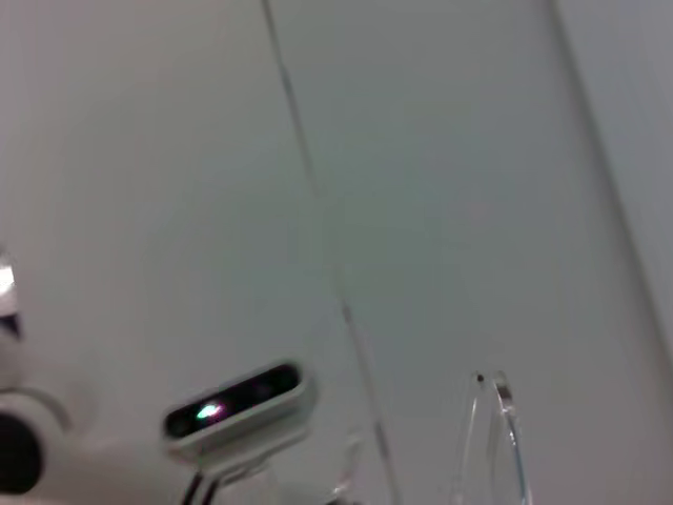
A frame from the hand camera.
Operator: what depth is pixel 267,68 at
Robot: 0.750 m
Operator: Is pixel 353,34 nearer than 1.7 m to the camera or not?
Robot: yes
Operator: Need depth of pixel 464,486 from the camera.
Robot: 0.737 m
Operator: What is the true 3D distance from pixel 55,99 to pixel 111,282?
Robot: 0.219 m
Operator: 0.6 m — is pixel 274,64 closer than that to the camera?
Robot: no
